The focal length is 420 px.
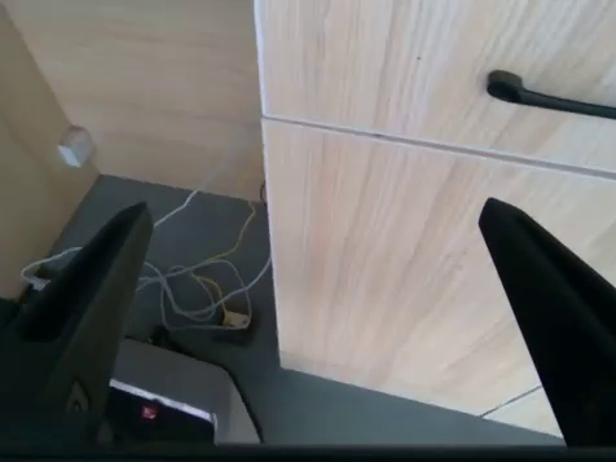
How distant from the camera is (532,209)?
43.1cm

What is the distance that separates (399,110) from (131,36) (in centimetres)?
76.5

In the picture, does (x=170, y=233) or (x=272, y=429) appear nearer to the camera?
(x=272, y=429)

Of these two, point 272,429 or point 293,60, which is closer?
point 293,60

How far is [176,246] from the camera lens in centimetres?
121.5

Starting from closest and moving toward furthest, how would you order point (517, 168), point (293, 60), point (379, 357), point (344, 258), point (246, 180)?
point (293, 60) → point (517, 168) → point (344, 258) → point (379, 357) → point (246, 180)

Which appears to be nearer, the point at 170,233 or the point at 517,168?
the point at 517,168

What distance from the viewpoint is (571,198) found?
1.339 ft

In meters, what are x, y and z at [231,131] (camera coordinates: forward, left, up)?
(1.062, 0.194, 0.251)

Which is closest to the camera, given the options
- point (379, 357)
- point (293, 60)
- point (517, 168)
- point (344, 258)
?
point (293, 60)

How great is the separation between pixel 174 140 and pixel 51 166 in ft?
1.170

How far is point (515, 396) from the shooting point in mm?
860

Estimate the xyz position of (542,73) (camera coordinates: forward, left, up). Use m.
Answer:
(0.294, -0.159, 0.107)

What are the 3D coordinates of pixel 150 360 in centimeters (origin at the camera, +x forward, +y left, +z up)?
(83.5, 31.5, -25.9)

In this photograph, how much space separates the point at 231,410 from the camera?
0.809 metres

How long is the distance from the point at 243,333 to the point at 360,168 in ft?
2.582

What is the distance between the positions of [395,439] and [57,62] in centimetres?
117.9

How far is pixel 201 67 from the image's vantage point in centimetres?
91.3

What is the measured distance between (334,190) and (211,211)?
87.2cm

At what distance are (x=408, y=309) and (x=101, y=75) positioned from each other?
874mm

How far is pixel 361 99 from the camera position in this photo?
338mm

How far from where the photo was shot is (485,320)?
625 mm

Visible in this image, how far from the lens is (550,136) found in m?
0.344
